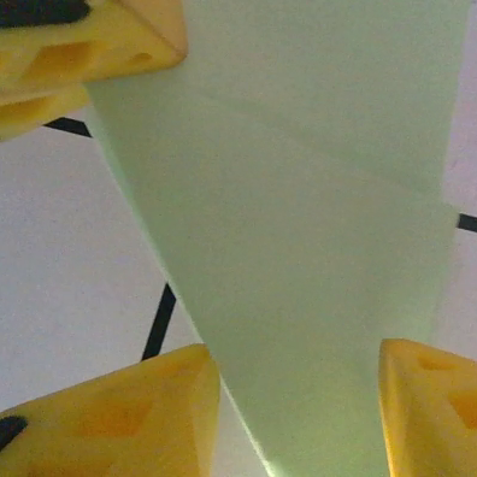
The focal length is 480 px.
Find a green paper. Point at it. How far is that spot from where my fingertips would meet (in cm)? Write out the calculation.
Where the fingertips would meet: at (296, 368), depth ≈ 9.3 cm
Green paper: at (277, 160), depth ≈ 12.5 cm
Forward = object depth - fingertip depth = 12.5 - 9.3 = 3.2 cm
Right of the fingertips ≈ -0.4 cm
Down from the fingertips ≈ -4.3 cm
Straight-line distance = √(forward² + right² + down²) = √(3.2² + (-0.4)² + (-4.3)²) = 5.4 cm
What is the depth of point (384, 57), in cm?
13.5
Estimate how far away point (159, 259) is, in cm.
12.1
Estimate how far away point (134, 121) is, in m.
0.129
